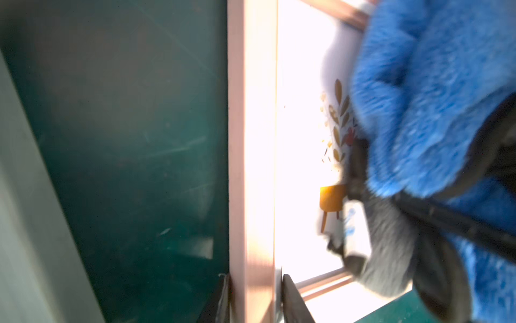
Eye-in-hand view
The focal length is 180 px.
Where would the white tag be in the camera's coordinate system (x right, y down, z forward)? Give x, y, z in millimetres. (52, 34, 92)
